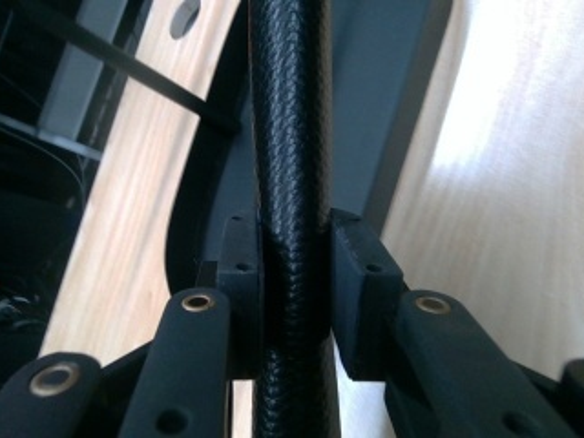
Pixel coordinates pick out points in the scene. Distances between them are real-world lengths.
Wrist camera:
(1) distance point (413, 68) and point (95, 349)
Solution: 35.7 cm
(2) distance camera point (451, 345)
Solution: 6.4 cm
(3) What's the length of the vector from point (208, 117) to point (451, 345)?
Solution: 25.8 cm
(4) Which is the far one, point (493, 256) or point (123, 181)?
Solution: point (123, 181)
